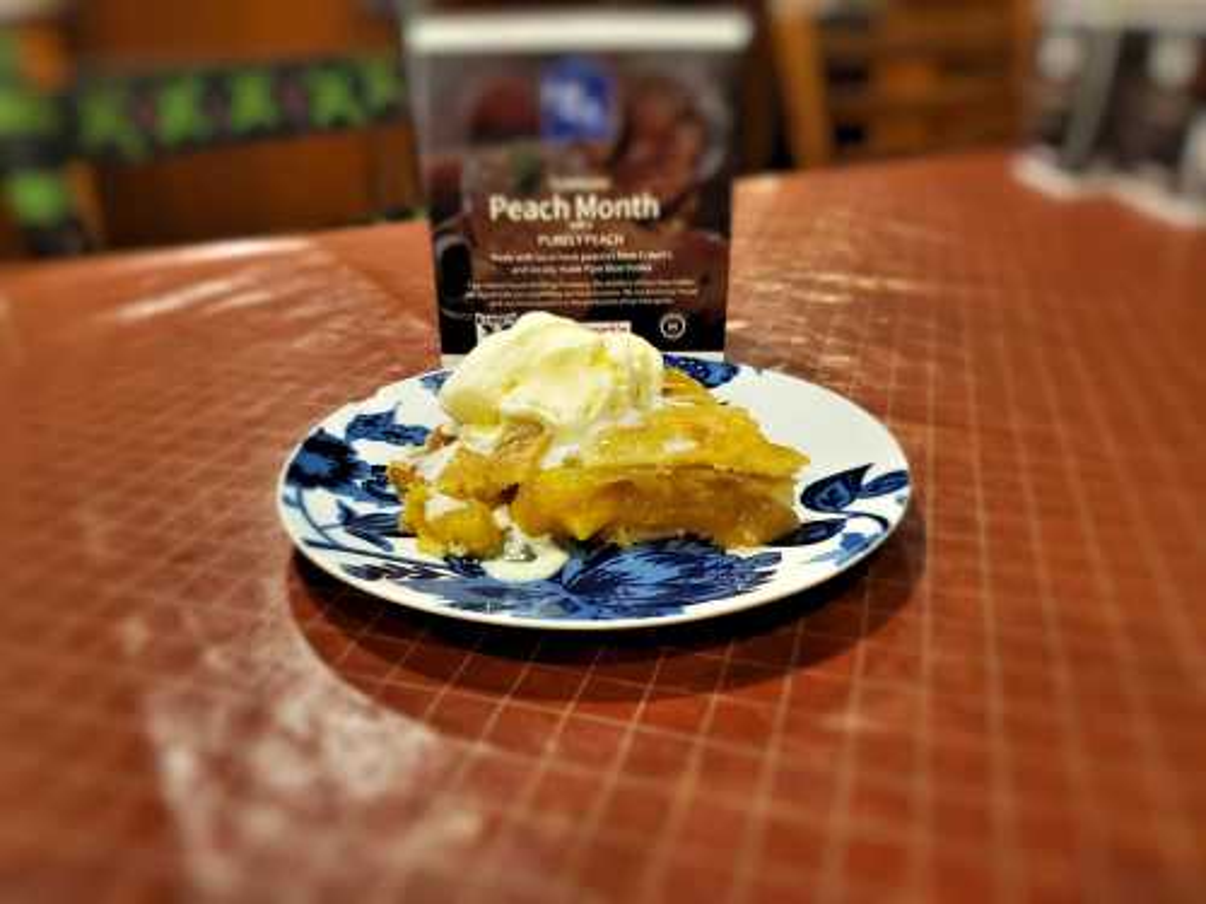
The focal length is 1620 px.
Please report the distance between the lens and the white and blue floral plate near x=596, y=577. (Unit: centimeters)
=> 52.7
Please report the distance between the lens and the dessert on plate near x=587, y=454. (Unit: centimeters)
=> 54.3
Please report the distance between the lens and the scoop of vanilla ice cream. (Unit: centimeters)
=> 56.0
Please report the distance between the lens and the spot at pixel x=580, y=688. (Unit: centimeters)
=> 48.8
